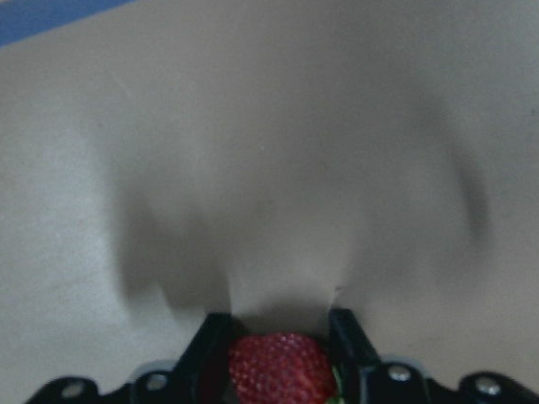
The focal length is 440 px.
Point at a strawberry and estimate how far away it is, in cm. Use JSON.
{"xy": [274, 368], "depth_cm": 13.0}
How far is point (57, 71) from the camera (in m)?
0.119
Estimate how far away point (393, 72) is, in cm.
12.8
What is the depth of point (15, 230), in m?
0.130
